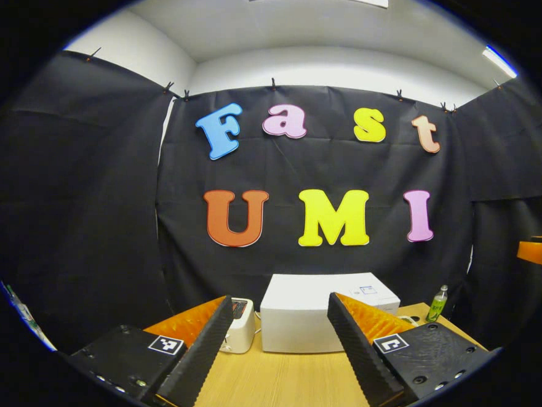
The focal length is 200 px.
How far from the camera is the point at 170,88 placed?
2.963 ft

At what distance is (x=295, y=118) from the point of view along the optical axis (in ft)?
3.032

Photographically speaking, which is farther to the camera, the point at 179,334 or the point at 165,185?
the point at 165,185

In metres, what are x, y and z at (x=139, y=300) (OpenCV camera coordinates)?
(-0.640, 0.510, 0.673)

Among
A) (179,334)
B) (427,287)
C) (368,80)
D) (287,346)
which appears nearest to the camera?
(179,334)

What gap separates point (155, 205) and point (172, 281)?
1.459 feet

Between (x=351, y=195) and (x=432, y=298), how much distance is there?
0.840 m

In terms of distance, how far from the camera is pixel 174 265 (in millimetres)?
855

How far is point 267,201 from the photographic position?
35.53 inches

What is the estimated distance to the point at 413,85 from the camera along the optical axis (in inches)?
35.39

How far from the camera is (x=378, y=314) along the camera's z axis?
9.0 cm

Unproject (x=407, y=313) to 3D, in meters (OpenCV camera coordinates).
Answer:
(0.603, 0.554, 0.583)

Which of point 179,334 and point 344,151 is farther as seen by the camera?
point 344,151

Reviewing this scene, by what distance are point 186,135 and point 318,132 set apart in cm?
69.3

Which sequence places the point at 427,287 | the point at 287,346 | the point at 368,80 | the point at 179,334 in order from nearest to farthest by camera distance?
the point at 179,334, the point at 287,346, the point at 427,287, the point at 368,80

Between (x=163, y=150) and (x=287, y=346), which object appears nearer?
(x=287, y=346)

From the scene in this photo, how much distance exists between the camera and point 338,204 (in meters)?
0.881

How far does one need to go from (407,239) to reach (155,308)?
132.6 centimetres

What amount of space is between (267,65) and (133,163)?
102.9 centimetres

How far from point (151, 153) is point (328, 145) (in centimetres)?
87.7

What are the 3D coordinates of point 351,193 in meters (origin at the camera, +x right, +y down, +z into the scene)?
(0.381, -0.060, 0.876)

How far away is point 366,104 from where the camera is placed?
2.908ft

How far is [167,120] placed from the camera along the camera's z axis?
912 mm
